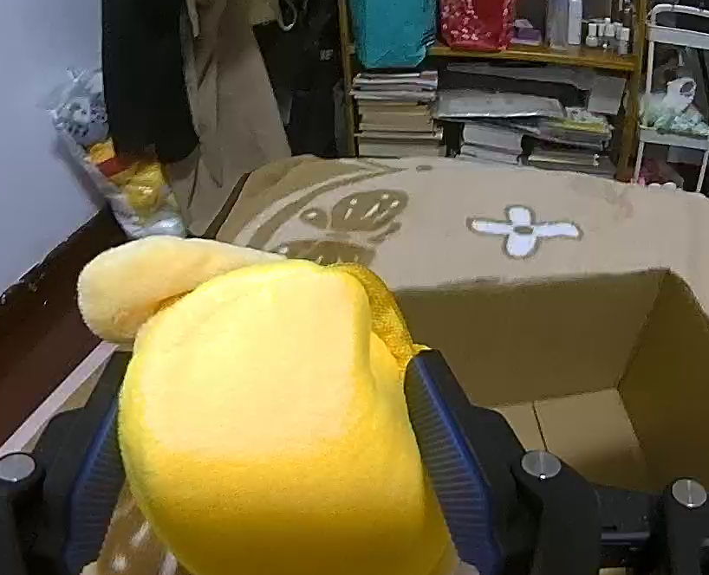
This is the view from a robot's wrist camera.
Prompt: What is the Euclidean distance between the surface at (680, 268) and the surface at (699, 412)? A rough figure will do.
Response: 10 inches

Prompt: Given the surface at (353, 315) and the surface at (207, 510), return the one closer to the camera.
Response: the surface at (207, 510)

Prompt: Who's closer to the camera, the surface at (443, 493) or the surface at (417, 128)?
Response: the surface at (443, 493)

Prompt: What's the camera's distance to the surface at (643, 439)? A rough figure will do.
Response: 12 inches

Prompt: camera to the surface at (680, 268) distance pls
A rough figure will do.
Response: 18 inches

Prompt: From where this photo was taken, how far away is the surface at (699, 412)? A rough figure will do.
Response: 10 inches

